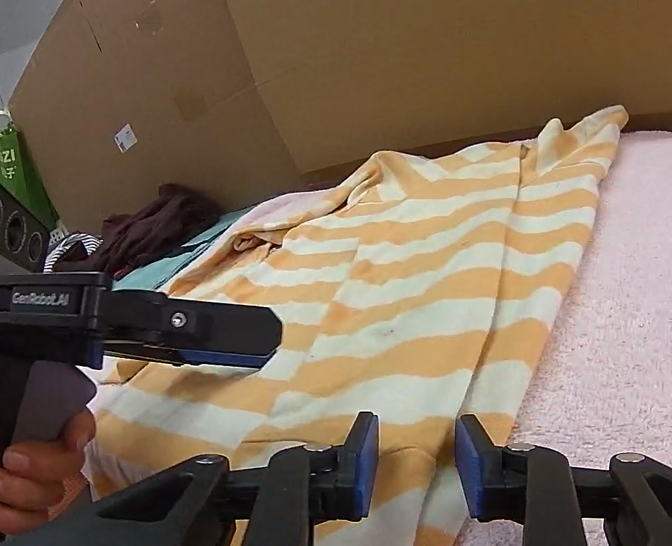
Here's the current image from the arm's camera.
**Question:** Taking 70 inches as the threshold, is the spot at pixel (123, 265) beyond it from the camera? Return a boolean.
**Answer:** False

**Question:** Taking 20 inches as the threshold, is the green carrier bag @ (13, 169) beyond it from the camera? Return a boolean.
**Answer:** True

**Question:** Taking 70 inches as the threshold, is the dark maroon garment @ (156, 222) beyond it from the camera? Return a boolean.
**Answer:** False

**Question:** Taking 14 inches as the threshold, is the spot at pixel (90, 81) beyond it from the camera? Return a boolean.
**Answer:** True

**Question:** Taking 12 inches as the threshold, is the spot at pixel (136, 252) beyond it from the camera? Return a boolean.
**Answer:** True

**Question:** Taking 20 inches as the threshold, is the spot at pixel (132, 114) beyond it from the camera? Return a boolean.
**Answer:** True

